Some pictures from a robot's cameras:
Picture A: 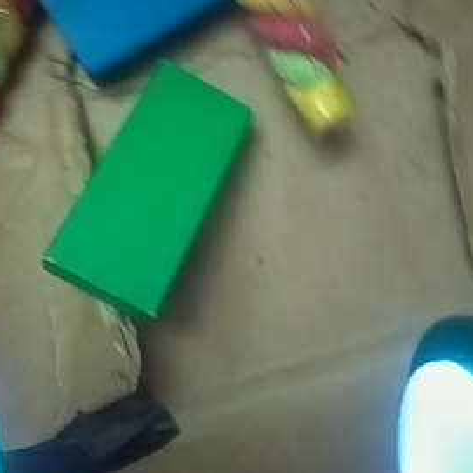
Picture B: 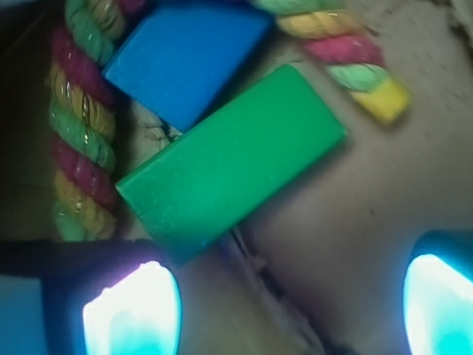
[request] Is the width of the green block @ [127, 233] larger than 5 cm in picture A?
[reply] nope
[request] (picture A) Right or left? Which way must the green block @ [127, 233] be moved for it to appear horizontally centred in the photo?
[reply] right
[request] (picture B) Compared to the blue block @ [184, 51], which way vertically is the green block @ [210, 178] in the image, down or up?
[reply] down
